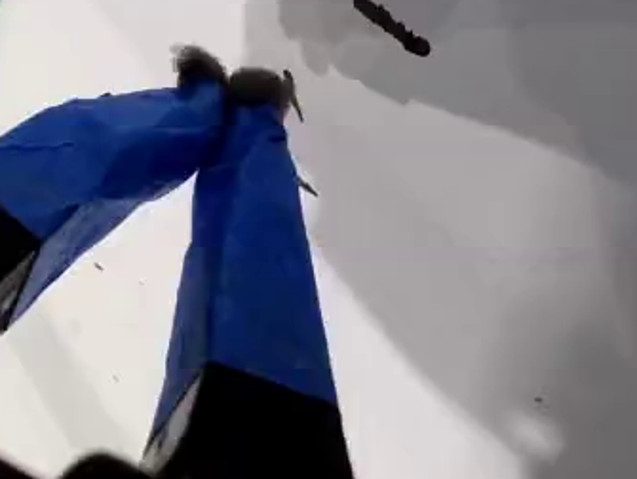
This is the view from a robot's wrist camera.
| proximity winner the surface at x=116, y=65 vs the surface at x=540, y=268 | The surface at x=540, y=268 |
| range to the surface at x=381, y=451 | 18.4 cm |
| the surface at x=430, y=314 depth (from camera) | 16.3 cm |
